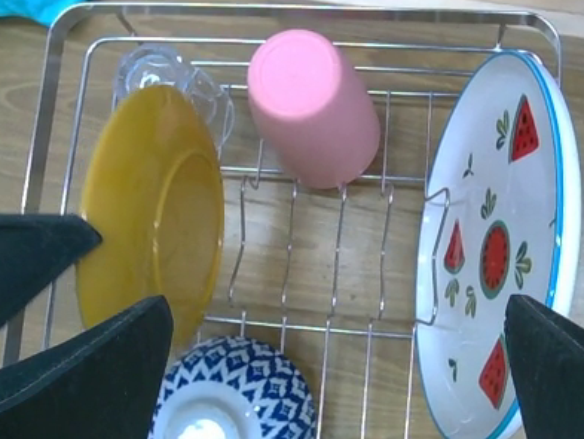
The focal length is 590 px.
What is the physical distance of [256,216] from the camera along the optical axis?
0.451 meters

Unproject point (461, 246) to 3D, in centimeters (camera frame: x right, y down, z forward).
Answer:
(10.6, 1.7, 35.7)

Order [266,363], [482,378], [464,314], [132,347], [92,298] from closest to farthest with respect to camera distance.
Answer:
[132,347] → [92,298] → [482,378] → [464,314] → [266,363]

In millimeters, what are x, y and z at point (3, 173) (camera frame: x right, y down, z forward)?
(-234, -37, 505)

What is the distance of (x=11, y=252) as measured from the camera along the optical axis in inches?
8.66

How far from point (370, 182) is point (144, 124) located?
0.213 meters

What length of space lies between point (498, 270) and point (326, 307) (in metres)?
0.165

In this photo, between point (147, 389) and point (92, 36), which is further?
point (92, 36)

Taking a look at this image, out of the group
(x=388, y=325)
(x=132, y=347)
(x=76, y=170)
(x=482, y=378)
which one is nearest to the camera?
(x=132, y=347)

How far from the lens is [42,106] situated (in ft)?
1.249

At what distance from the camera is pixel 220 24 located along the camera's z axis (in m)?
0.479

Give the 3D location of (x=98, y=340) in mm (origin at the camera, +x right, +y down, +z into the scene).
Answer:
(-37, 24, 118)

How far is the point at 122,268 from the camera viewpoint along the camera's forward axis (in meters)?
0.251

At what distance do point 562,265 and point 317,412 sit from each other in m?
0.261

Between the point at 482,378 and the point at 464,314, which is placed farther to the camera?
the point at 464,314

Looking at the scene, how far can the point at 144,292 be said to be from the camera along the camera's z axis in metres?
0.264

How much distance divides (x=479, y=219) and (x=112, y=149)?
20.0cm

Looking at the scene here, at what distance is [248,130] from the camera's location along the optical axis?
0.461m

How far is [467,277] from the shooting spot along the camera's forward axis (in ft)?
1.104

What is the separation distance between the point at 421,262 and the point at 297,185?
112 millimetres

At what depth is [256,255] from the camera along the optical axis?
447 millimetres

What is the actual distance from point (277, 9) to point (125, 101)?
0.436 feet

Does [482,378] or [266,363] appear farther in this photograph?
[266,363]
